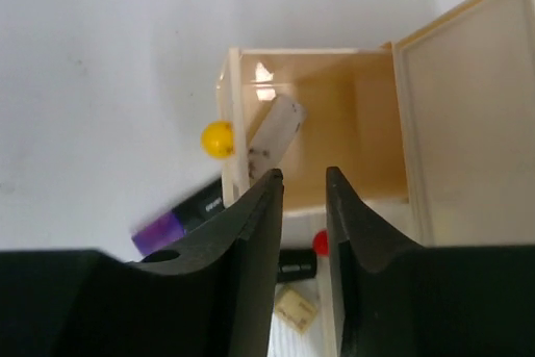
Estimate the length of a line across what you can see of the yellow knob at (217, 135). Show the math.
Actual span ≈ 1.9 cm
Edge pixels: (217, 121), (217, 158)
Apparent span = 158 - 121 = 37 px
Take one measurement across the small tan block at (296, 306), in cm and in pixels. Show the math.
Actual span ≈ 2.3 cm
Edge pixels: (284, 321), (304, 298)
Apparent span = sqrt((304 - 284)^2 + (321 - 298)^2) = 30 px
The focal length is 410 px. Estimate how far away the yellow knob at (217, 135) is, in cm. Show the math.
Depth = focal length * actual span / apparent span = 410 * 1.9 / 37 = 21.1 cm
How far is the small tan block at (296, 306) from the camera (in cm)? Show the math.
Depth = focal length * actual span / apparent span = 410 * 2.3 / 30 = 31.4 cm
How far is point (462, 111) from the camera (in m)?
0.155
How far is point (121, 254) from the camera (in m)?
0.287
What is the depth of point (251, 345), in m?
0.097
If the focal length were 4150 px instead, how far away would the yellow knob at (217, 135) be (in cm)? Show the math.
Depth = focal length * actual span / apparent span = 4150 * 1.9 / 37 = 213.1 cm
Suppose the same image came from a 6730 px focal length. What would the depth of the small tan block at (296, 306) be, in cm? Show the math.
Depth = focal length * actual span / apparent span = 6730 * 2.3 / 30 = 516.0 cm
